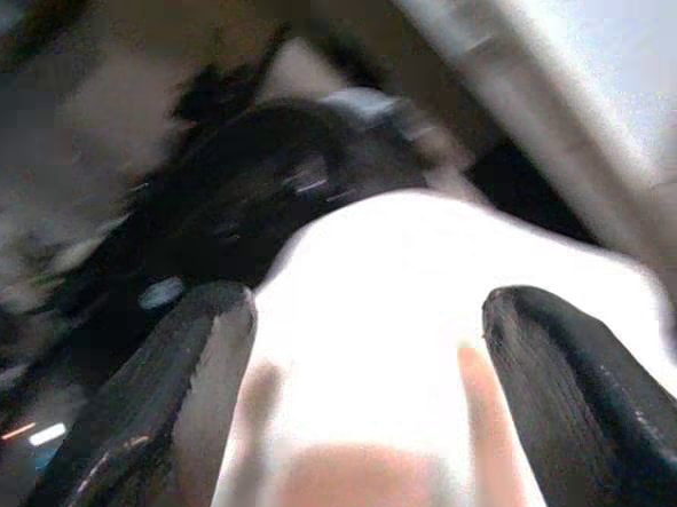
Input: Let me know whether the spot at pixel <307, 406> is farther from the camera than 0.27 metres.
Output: Nope.
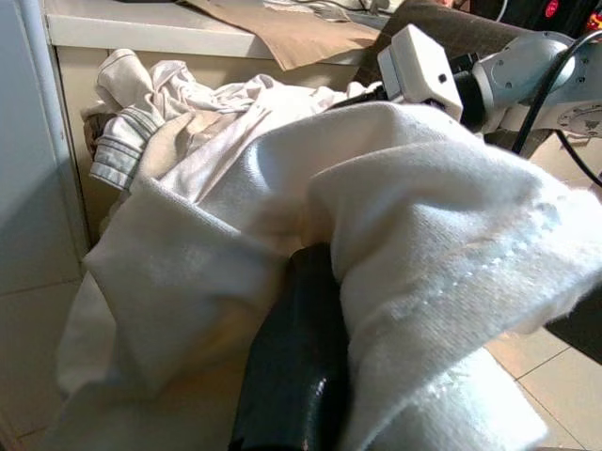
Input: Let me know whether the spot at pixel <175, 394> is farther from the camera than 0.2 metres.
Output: Nope.
